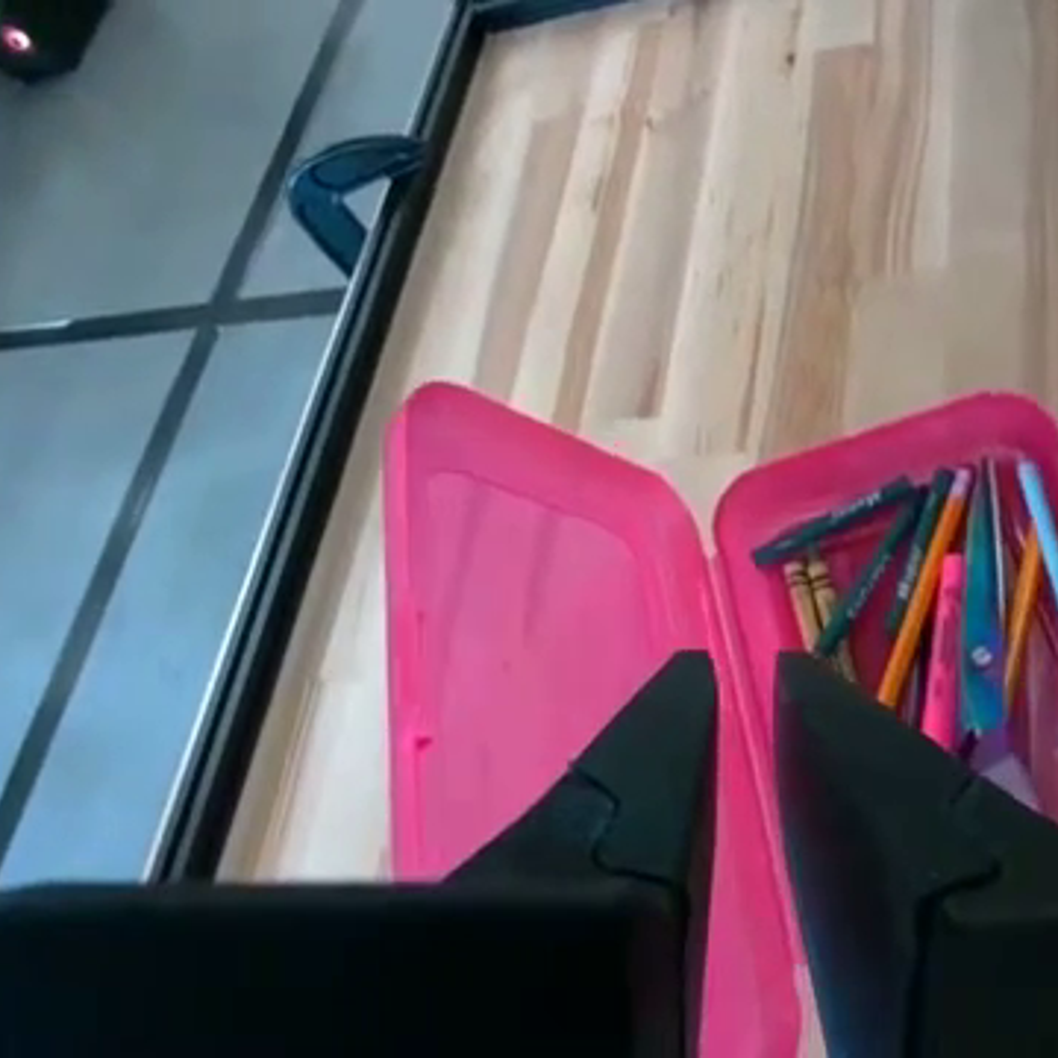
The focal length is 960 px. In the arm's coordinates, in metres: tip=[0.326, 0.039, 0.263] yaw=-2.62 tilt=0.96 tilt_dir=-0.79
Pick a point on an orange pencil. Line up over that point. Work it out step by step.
Orange pencil: pixel (965, 474)
Going straight down, the gripper lands at: (973, 990)
Gap right in the image ≈ 0.029 m
Gap up in the image ≈ 0.193 m
Image right, in the arm's axes = (cos(yaw), sin(yaw)) = (cos(-2.62), sin(-2.62)) = (-0.867, -0.498)
Image up, in the arm's axes = (-sin(yaw), cos(yaw)) = (0.498, -0.867)
Move = gap right × image right + gap up × image up = 0.029 × (-0.867, -0.498) + 0.193 × (0.498, -0.867) = (0.071, -0.182) m
Goal = tip + move = (0.326, 0.039) + (0.071, -0.182) = (0.397, -0.143) m
Length of the move = √(0.071² + (-0.182)²) = 0.195 m
Lined up already (within 0.02 m)? 0.195 ≥ 0.02, so no
